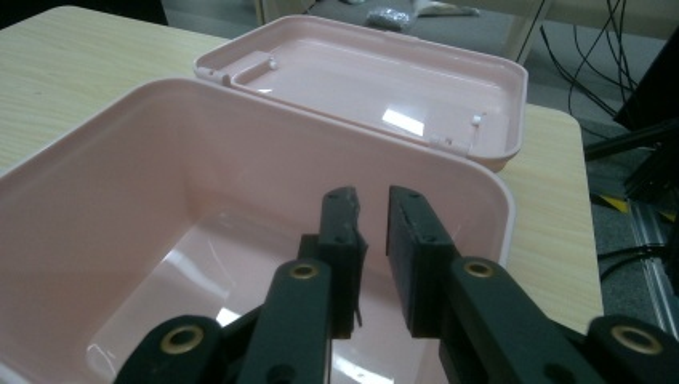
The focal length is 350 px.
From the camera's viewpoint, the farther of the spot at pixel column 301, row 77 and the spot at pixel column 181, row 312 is the spot at pixel column 301, row 77.
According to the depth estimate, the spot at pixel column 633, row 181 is 109.2cm from the camera.
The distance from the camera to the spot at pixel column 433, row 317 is 7.8cm.
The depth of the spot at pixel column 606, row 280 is 92.3cm.
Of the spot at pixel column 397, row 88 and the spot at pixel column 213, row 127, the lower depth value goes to the spot at pixel column 213, row 127.
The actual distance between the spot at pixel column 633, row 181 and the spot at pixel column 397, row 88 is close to 120.1cm.
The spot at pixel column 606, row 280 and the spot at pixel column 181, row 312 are 107.9cm apart.
